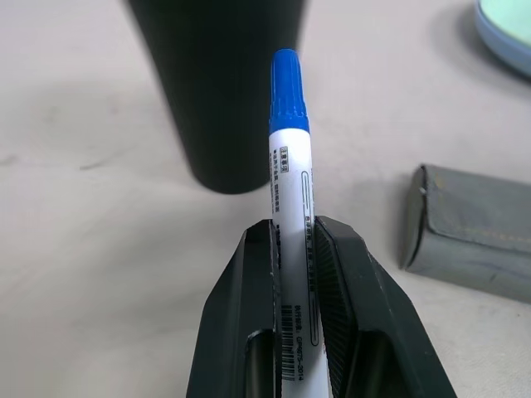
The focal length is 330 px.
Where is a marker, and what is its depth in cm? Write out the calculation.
Pixel: (290, 225)
Endpoints: (271, 226), (313, 223)
Size in pixels = √((313 - 271)² + (226 - 223)²) = 42 px
Actual size ≈ 1.2 cm
Depth = focal length × actual size / size in pixels = 330 × 1.2 / 42 = 9.4 cm
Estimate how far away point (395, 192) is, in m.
0.187
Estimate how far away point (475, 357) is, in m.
0.135
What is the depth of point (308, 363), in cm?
8.2
